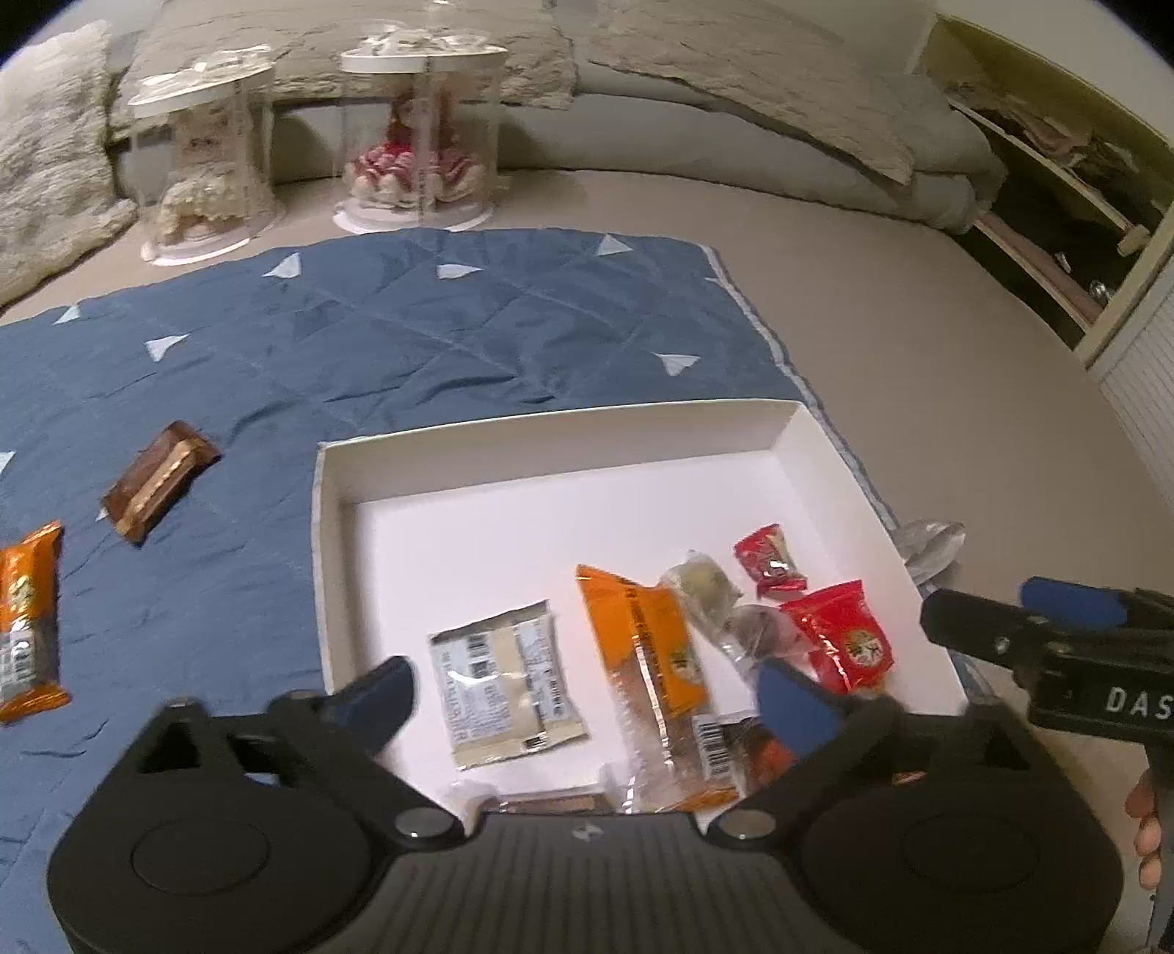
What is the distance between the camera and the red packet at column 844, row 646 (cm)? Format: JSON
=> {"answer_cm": 29.0}
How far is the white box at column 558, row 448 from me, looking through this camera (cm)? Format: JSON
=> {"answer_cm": 33.5}
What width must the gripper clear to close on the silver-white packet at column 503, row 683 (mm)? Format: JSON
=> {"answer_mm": 63}
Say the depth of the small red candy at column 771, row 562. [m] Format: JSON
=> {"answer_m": 0.323}
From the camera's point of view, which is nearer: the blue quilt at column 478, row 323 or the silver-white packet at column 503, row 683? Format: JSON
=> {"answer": "silver-white packet"}
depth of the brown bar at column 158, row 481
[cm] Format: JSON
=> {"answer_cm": 28.1}
